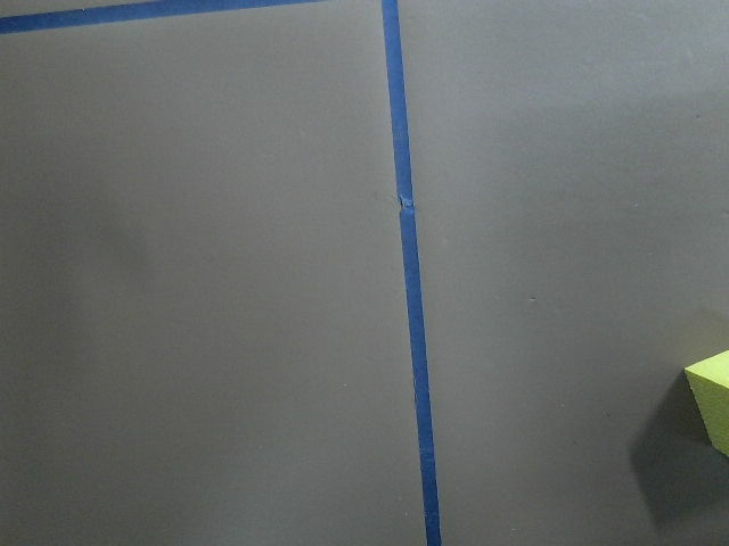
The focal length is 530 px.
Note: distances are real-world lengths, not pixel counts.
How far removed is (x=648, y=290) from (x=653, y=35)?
0.528 ft

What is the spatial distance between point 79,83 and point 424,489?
1.132 feet

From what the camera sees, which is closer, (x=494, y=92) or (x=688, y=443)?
(x=494, y=92)

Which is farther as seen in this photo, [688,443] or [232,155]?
[688,443]

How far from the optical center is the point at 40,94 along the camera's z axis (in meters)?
0.330

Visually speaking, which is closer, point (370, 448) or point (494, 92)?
point (494, 92)

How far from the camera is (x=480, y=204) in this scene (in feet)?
1.116

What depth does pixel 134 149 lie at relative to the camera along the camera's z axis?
0.334m

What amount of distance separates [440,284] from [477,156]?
0.085 m

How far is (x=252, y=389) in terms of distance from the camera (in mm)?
351

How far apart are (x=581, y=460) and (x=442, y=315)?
138 mm

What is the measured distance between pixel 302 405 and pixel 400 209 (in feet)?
0.474

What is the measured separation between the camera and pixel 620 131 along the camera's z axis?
0.336 meters

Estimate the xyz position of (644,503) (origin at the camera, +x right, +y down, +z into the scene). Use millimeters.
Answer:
(191, 156, 362)

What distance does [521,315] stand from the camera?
348mm

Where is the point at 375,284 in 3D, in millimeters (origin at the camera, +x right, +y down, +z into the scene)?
(7, 6, 344)

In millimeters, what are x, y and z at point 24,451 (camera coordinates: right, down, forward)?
(-229, 118, 355)

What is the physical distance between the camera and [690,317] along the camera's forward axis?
0.348 meters

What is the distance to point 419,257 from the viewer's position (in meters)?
0.343

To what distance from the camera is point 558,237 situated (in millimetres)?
343

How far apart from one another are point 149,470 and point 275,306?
0.463 feet
